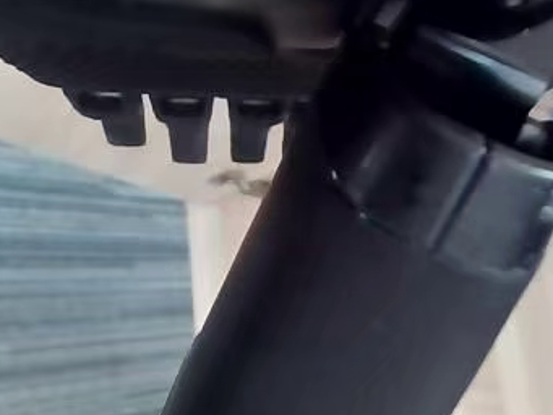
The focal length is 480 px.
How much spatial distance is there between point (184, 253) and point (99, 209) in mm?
136

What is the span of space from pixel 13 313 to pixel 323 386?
610mm

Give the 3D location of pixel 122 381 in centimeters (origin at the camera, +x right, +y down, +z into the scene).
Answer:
(-20.4, 22.9, 62.0)

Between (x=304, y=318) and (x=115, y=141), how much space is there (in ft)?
0.378

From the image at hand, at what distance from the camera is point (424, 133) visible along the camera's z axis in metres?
0.050

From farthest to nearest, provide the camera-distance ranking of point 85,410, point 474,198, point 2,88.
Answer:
point 85,410 → point 2,88 → point 474,198

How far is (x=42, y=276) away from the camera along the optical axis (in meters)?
0.593

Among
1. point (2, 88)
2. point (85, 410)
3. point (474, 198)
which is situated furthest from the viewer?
point (85, 410)

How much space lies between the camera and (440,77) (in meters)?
0.055

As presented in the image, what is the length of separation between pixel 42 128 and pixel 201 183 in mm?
190

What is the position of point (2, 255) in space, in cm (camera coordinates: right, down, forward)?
(-33.0, 5.7, 57.2)

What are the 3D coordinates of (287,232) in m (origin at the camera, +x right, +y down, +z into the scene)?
(0.001, 0.003, 0.055)

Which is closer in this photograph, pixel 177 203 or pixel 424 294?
pixel 424 294

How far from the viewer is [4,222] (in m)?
0.582

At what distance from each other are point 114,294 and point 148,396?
0.478ft

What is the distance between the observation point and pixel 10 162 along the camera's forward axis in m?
0.603

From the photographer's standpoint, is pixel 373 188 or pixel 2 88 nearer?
pixel 373 188

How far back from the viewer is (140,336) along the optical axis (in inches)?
25.54

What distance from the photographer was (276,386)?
0.184 feet

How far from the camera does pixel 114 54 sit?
0.229 ft

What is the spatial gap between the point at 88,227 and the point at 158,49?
0.623 meters

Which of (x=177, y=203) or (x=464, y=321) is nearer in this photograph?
(x=464, y=321)

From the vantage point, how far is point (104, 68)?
0.075 meters
